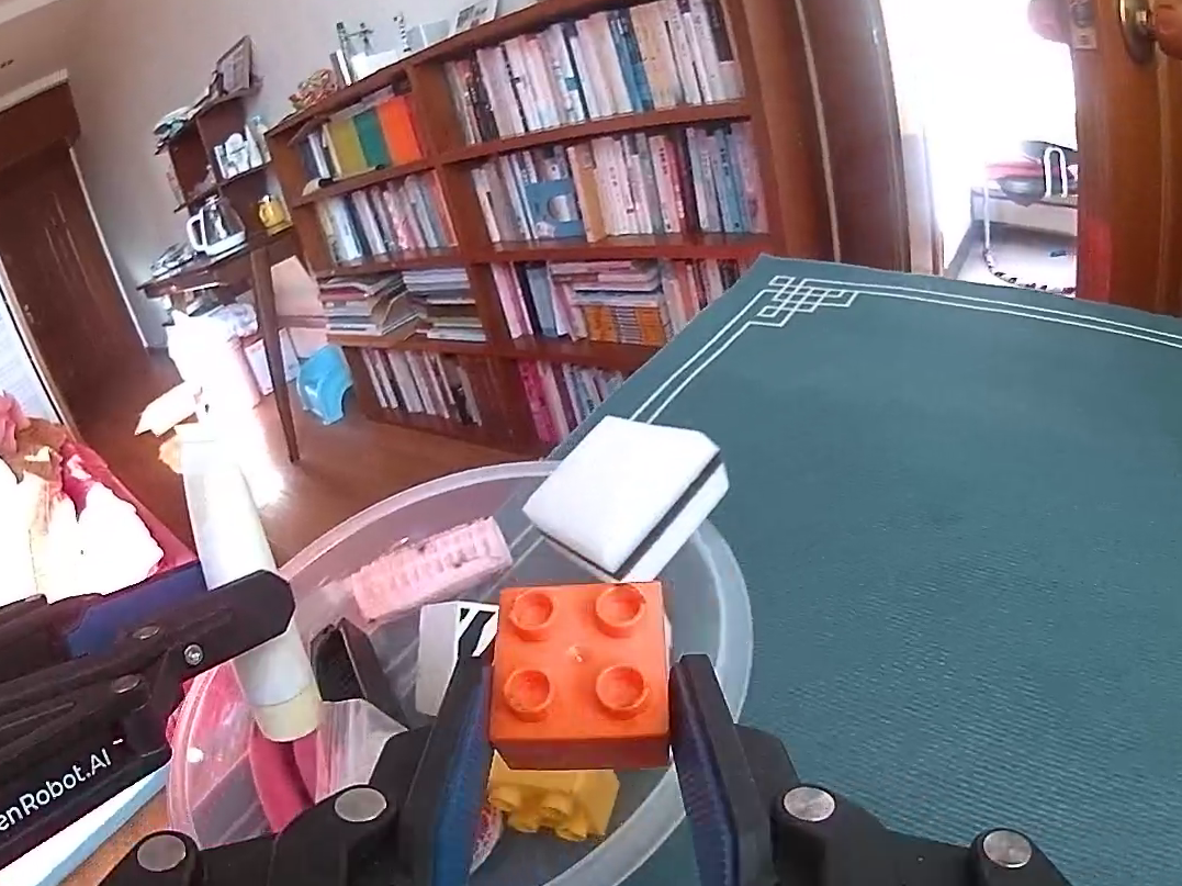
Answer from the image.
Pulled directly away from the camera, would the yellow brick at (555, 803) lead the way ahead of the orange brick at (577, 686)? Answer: yes
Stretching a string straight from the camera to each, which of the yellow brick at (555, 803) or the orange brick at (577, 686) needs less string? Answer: the orange brick
